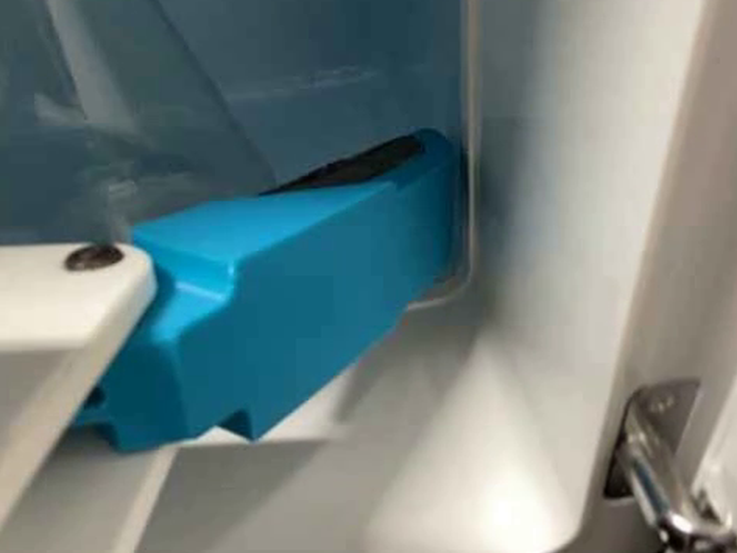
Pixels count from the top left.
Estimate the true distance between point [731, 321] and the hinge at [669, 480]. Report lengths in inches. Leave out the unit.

1.3

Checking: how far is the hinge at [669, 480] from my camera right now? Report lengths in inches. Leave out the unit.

4.4

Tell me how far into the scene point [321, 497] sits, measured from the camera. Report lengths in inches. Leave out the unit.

6.0

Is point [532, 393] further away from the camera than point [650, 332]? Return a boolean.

true

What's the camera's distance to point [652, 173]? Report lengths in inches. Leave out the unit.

3.3

